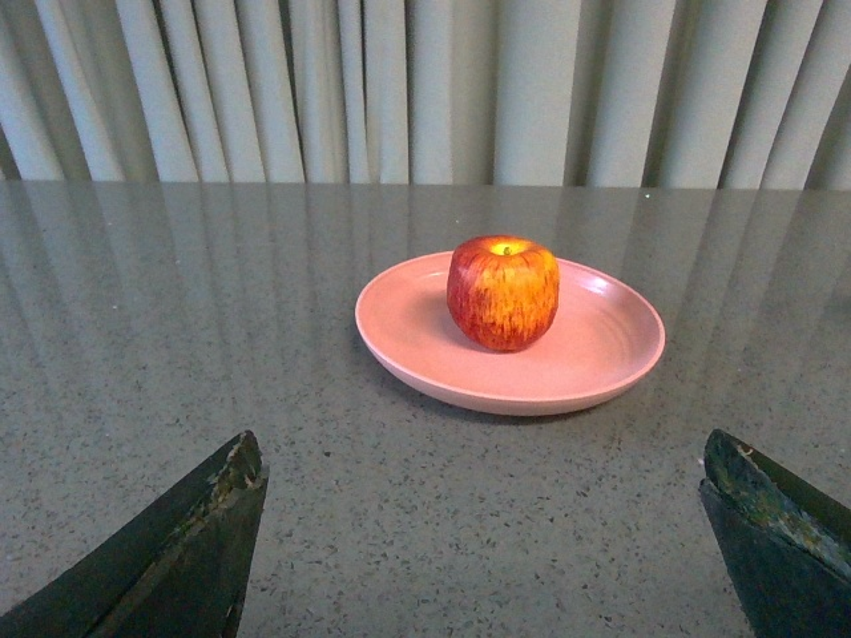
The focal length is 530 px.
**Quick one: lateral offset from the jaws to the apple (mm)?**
37 mm to the right.

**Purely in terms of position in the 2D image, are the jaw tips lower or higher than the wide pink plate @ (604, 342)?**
Lower.

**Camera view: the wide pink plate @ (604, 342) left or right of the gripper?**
Right.

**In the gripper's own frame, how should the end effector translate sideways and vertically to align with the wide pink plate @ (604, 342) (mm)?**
109 mm to the right, 114 mm down.

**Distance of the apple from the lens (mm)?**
308 mm.

